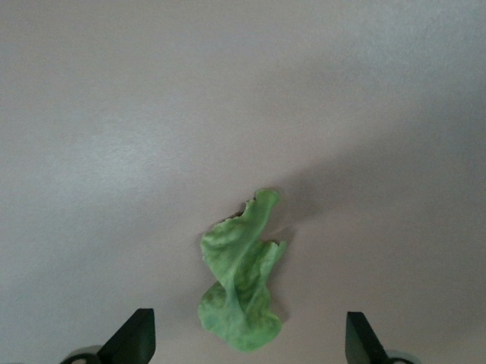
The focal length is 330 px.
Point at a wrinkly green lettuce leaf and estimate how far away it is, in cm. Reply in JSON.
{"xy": [233, 309], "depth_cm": 22.8}
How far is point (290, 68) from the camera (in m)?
0.225
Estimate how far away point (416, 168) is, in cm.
24.6
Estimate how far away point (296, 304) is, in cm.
27.2
